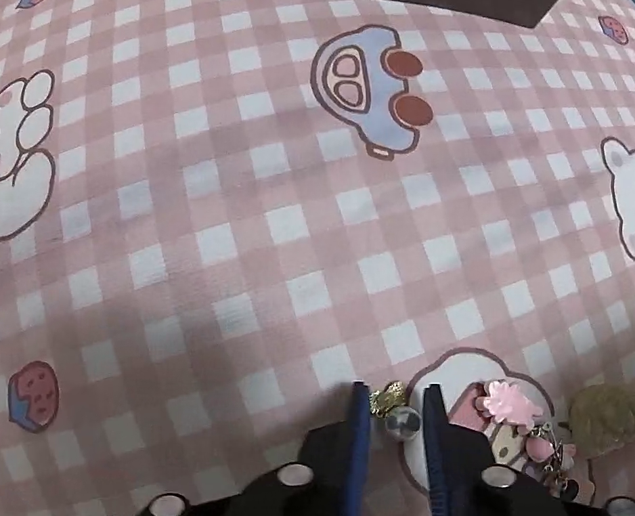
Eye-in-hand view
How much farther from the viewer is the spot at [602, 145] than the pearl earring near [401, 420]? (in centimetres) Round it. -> about 4 cm
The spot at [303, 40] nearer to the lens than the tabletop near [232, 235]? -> no
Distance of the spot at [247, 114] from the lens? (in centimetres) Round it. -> about 14 cm
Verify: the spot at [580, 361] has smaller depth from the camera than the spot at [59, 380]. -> no
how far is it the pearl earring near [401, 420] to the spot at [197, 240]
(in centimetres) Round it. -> about 9 cm
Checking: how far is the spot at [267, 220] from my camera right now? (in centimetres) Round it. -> about 14 cm
